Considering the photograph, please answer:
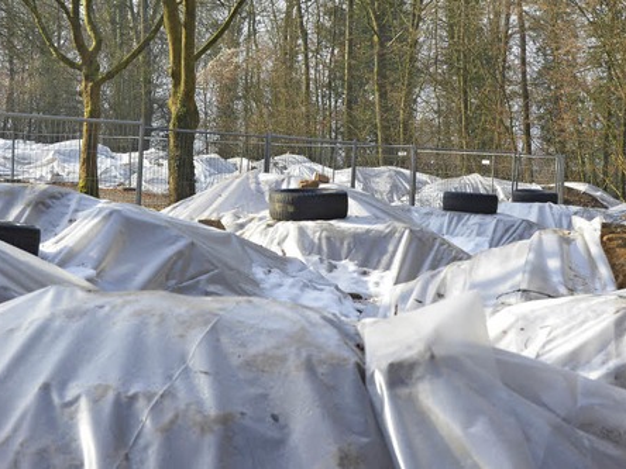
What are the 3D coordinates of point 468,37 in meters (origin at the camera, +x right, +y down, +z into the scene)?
(5.04, -6.38, 25.87)

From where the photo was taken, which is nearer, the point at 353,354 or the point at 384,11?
the point at 353,354

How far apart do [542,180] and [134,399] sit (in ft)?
58.8

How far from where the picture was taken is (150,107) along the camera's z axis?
3724 cm

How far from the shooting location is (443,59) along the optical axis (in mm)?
26799

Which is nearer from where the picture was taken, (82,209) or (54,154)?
(82,209)

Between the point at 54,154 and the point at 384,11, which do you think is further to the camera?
the point at 384,11

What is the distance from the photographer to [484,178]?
1752 centimetres

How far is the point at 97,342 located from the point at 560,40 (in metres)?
19.7

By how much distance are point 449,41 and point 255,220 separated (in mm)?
18196

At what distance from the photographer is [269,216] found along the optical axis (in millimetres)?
9740

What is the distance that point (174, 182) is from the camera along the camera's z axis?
13.5 m

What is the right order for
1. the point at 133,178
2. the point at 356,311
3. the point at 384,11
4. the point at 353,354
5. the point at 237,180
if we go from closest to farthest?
the point at 353,354, the point at 356,311, the point at 237,180, the point at 133,178, the point at 384,11

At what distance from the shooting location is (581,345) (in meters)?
3.19

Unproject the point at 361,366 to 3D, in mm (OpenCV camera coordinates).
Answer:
(132, 359, 2171)

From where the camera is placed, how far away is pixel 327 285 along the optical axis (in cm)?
685

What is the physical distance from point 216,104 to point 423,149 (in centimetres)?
1845

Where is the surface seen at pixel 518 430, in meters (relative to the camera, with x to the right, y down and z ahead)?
(0.50, 0.48, 1.96)

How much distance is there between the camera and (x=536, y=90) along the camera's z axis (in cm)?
2540

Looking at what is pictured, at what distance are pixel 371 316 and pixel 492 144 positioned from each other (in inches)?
830

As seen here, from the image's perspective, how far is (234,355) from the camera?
2.17 metres

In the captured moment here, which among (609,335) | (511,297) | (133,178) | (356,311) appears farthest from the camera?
(133,178)

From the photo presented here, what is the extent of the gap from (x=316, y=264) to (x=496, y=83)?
61.2 ft
